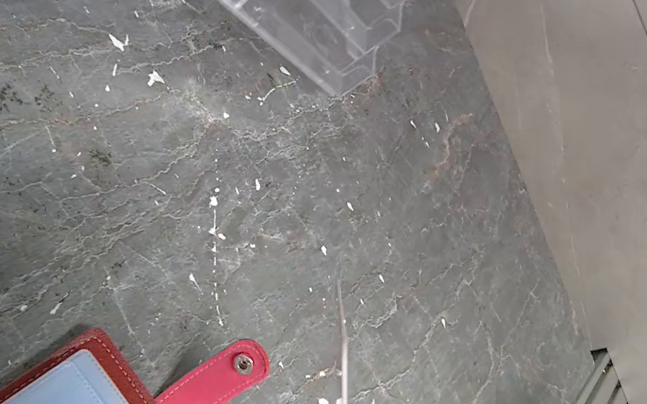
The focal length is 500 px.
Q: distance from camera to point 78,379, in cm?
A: 20.2 cm.
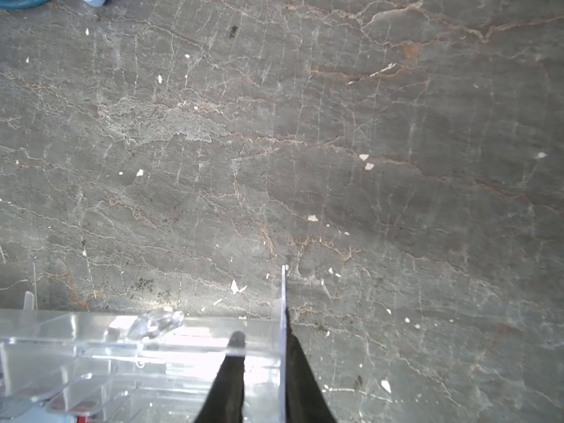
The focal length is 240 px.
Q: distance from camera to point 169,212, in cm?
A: 17.8 cm.
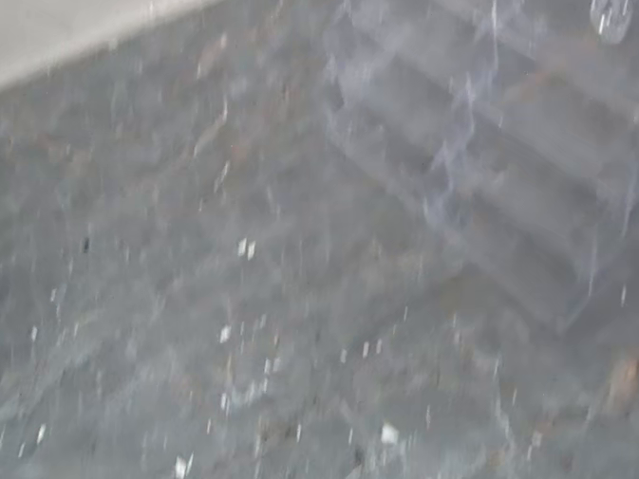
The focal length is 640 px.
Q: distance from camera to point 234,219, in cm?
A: 42.5 cm.
